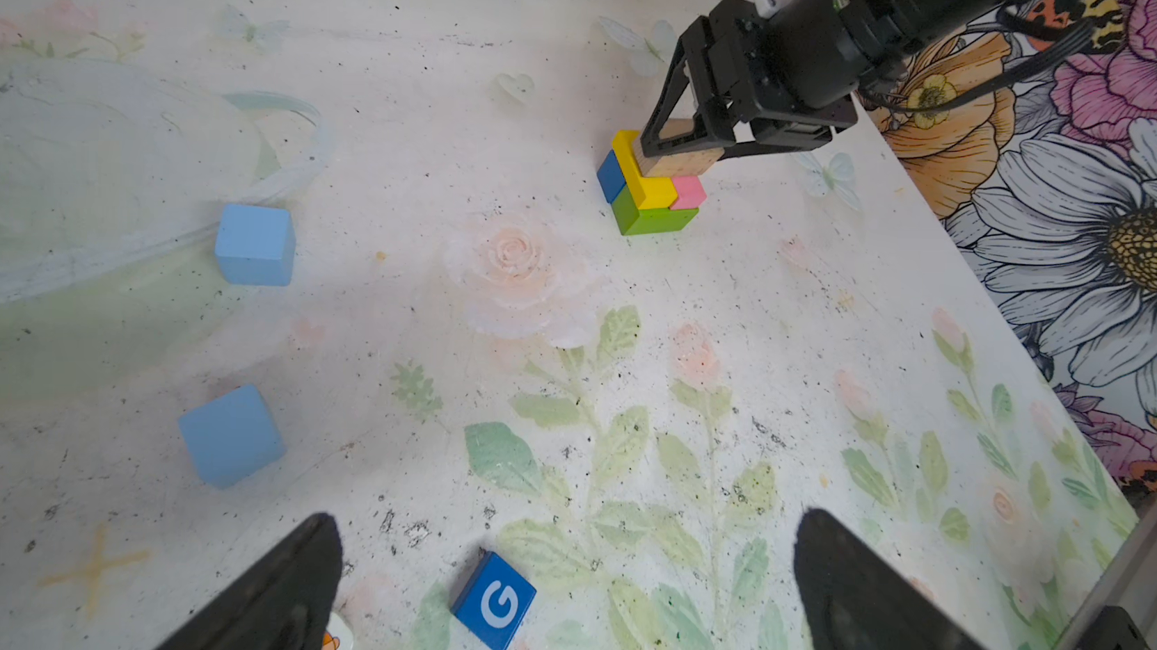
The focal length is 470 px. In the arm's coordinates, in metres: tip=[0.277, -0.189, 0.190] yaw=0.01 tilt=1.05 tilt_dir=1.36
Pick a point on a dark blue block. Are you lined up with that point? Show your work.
Dark blue block: pixel (497, 595)
Spot straight below the gripper: (440, 567)
Offset right in the image ≈ 0.027 m
Offset up in the image ≈ -0.011 m
Image right, in the arm's axes = (cos(yaw), sin(yaw)) = (cos(0.01), sin(0.01)) = (1.000, 0.010)
Image up, in the arm's axes = (-sin(yaw), cos(yaw)) = (-0.010, 1.000)
Move = offset right × image right + offset up × image up = 0.027 × (1.000, 0.010) + (-0.011) × (-0.010, 1.000) = (0.027, -0.011) m
Goal = tip + move = (0.277, -0.189) + (0.027, -0.011) = (0.304, -0.200) m
Length of the move = √(0.027² + (-0.011)²) = 0.029 m
Lined up (within 0.02 m)? 0.029 ≥ 0.02, so no
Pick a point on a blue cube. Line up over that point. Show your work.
Blue cube: pixel (233, 439)
Spot straight below the gripper: (440, 567)
Offset right in the image ≈ -0.098 m
Offset up in the image ≈ 0.044 m
Image right, in the arm's axes = (cos(yaw), sin(yaw)) = (cos(0.01), sin(0.01)) = (1.000, 0.010)
Image up, in the arm's axes = (-sin(yaw), cos(yaw)) = (-0.010, 1.000)
Move = offset right × image right + offset up × image up = -0.098 × (1.000, 0.010) + 0.044 × (-0.010, 1.000) = (-0.098, 0.043) m
Goal = tip + move = (0.277, -0.189) + (-0.098, 0.043) = (0.179, -0.146) m
Length of the move = √((-0.098)² + 0.043²) = 0.107 m
Already lined up (within 0.02 m)? 0.107 ≥ 0.02, so no
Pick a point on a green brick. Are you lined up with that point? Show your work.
Green brick: pixel (650, 222)
Spot straight below the gripper: (440, 567)
Offset right in the image ≈ 0.129 m
Offset up in the image ≈ 0.221 m
Image right, in the arm's axes = (cos(yaw), sin(yaw)) = (cos(0.01), sin(0.01)) = (1.000, 0.010)
Image up, in the arm's axes = (-sin(yaw), cos(yaw)) = (-0.010, 1.000)
Move = offset right × image right + offset up × image up = 0.129 × (1.000, 0.010) + 0.221 × (-0.010, 1.000) = (0.127, 0.222) m
Goal = tip + move = (0.277, -0.189) + (0.127, 0.222) = (0.404, 0.033) m
Length of the move = √(0.127² + 0.222²) = 0.256 m
Lined up (within 0.02 m)? 0.256 ≥ 0.02, so no
